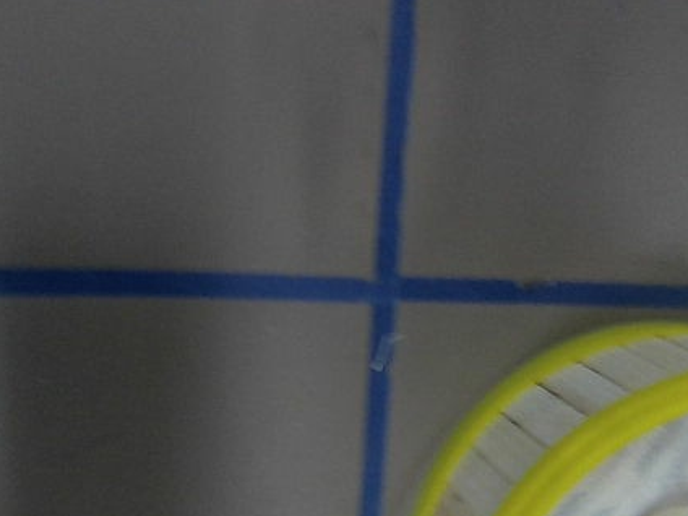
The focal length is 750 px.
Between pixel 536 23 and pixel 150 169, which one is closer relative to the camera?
pixel 150 169

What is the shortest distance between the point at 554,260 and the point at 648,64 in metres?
0.083

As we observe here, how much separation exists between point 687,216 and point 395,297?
0.127 m

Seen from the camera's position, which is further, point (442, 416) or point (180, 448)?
point (442, 416)

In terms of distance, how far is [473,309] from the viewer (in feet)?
0.991

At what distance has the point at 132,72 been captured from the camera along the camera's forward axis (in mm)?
260

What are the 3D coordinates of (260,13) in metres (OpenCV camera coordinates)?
(-0.029, -0.085, 0.266)

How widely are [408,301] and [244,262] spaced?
0.066m

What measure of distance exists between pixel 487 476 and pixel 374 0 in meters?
0.176

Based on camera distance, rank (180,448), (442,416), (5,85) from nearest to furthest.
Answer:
1. (5,85)
2. (180,448)
3. (442,416)

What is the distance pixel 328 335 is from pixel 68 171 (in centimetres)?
11.3

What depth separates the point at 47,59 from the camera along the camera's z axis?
25.4 centimetres

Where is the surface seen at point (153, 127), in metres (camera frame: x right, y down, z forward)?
(-0.067, -0.046, 0.265)

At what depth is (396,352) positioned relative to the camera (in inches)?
11.74

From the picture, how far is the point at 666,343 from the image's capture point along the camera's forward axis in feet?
0.971

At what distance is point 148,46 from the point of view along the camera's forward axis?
260mm

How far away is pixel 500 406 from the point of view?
29.7 cm

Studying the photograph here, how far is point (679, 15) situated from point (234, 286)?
7.86 inches

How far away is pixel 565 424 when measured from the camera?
0.863 ft

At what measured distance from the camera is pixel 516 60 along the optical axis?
289 mm

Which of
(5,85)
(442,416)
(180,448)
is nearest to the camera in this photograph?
(5,85)

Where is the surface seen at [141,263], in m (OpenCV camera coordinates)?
(-0.074, 0.002, 0.271)

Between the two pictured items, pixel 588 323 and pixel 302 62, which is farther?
pixel 588 323
